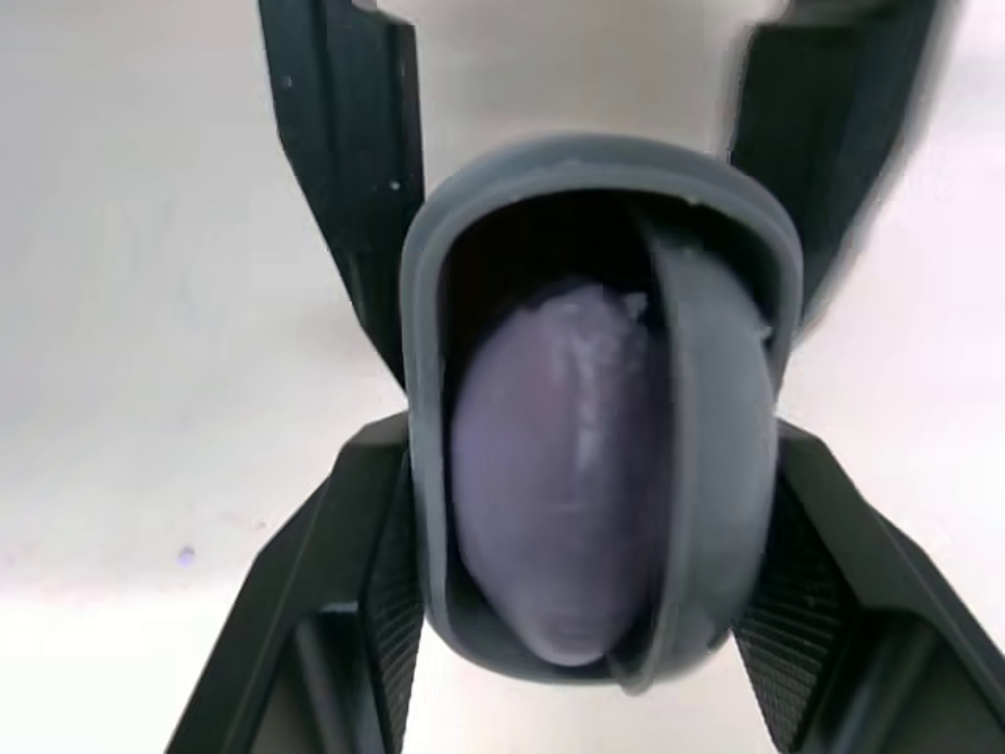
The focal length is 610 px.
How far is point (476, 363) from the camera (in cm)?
6.6
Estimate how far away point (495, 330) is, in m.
0.064
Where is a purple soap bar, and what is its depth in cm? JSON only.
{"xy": [562, 401], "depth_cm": 5.9}
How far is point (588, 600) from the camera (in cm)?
6.2
